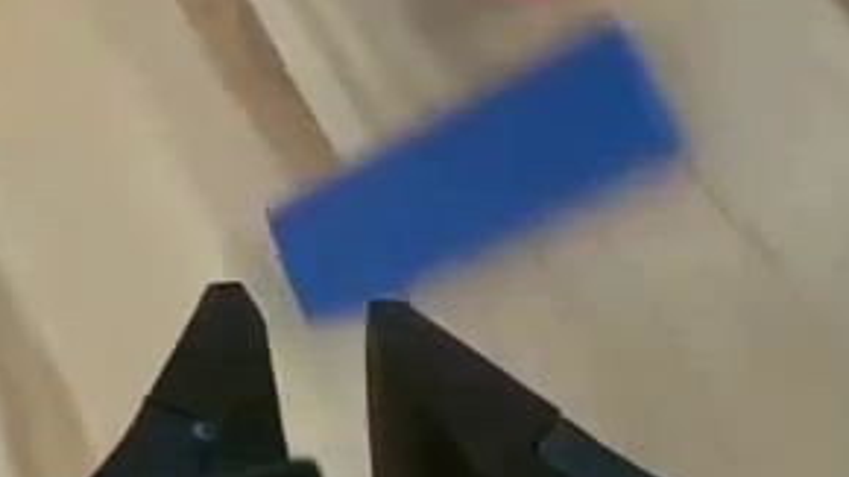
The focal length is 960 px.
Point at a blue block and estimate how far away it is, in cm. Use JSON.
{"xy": [519, 159], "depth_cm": 17.4}
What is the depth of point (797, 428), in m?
0.149
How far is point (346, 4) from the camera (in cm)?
20.1
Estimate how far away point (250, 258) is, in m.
0.209
